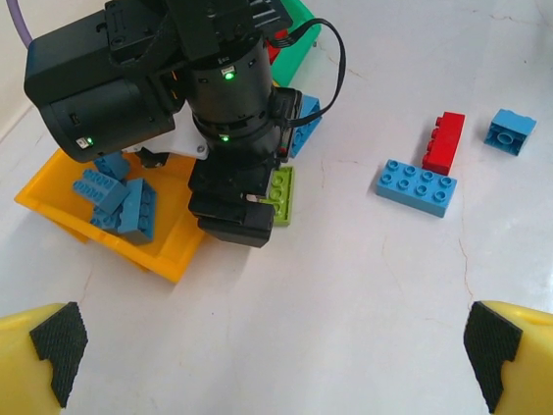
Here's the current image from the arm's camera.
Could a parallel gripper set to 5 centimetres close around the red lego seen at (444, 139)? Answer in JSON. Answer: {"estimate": true}
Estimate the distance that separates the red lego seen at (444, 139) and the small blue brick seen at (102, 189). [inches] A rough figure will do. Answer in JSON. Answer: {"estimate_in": 13}
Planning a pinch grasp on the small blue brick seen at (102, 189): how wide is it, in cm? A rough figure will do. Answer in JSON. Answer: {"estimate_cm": 3}
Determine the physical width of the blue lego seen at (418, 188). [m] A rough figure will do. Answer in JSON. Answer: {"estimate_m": 0.04}
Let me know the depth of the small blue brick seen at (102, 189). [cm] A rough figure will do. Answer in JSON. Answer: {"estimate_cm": 39}
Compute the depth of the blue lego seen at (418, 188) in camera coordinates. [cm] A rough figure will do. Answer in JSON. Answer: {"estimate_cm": 34}
